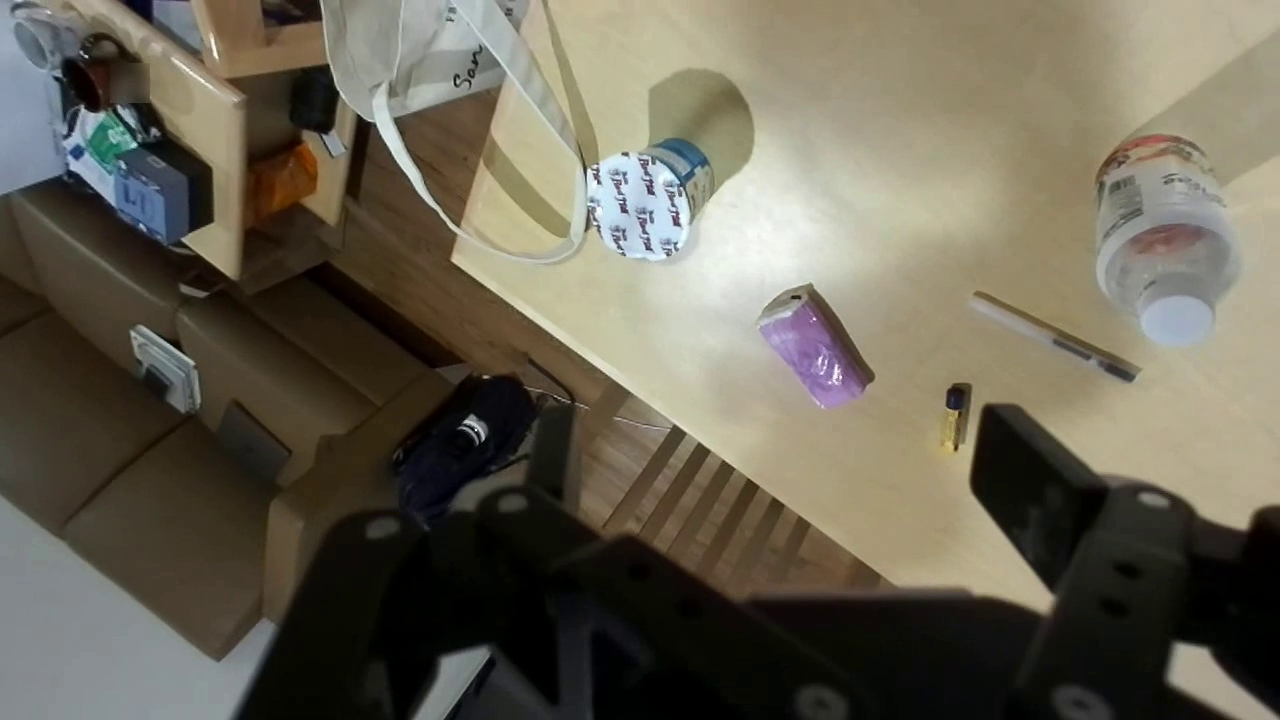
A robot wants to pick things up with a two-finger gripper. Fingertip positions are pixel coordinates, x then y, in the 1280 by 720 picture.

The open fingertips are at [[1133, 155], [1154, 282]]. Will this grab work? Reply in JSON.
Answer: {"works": false, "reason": "finger_hits_object"}

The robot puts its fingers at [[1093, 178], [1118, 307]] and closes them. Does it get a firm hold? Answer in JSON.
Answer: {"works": false, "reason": "finger_hits_object"}

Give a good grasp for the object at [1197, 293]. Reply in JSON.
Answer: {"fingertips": [[1099, 325], [1255, 298]]}

